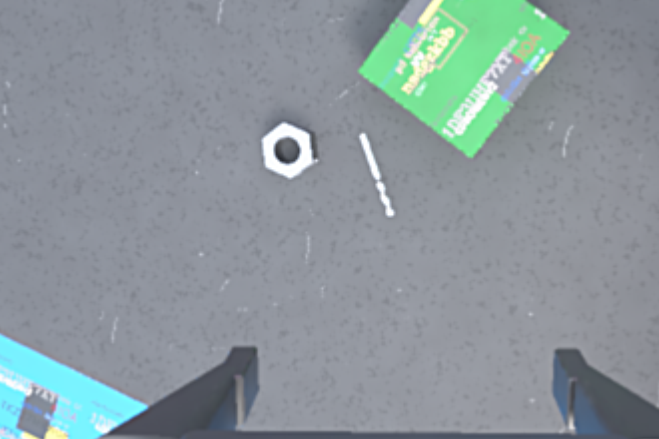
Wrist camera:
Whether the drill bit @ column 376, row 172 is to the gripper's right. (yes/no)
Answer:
no
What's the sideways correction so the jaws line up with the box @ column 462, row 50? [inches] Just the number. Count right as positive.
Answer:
1.5
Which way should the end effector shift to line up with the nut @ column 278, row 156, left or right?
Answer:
left
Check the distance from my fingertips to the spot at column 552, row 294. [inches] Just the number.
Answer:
13.0
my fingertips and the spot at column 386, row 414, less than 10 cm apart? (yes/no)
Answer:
no
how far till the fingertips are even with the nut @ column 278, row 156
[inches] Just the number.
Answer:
12.6
